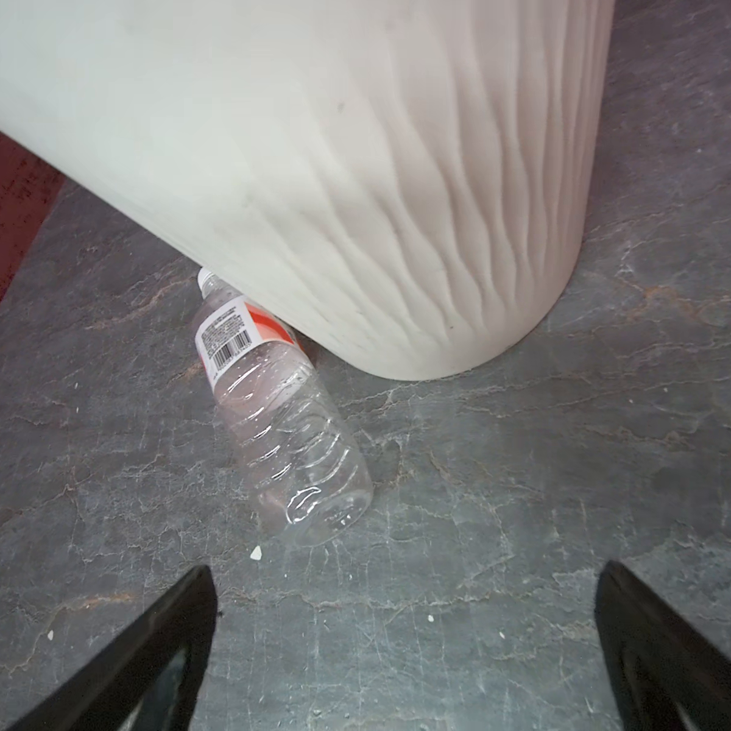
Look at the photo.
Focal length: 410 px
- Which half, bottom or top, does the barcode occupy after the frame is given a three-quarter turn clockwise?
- Bottom.
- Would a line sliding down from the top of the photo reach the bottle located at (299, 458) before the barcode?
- No.
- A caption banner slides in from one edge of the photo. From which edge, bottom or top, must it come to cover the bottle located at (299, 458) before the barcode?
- Bottom.
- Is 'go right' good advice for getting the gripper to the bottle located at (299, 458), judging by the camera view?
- No.
